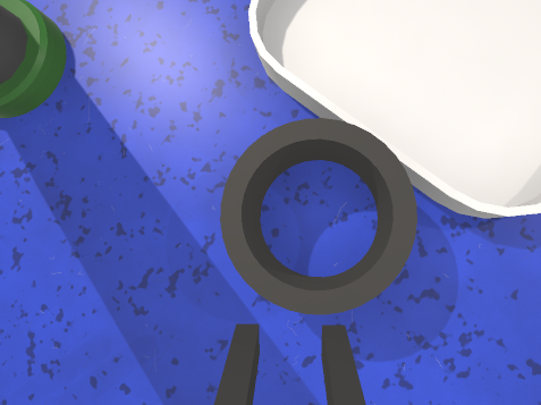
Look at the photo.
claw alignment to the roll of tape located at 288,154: 2 millimeters left; 48 millimeters up.
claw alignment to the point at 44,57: 176 millimeters left; 112 millimeters up.
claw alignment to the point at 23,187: 198 millimeters left; 19 millimeters up.
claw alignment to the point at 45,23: 180 millimeters left; 138 millimeters up.
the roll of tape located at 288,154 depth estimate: 184 millimeters.
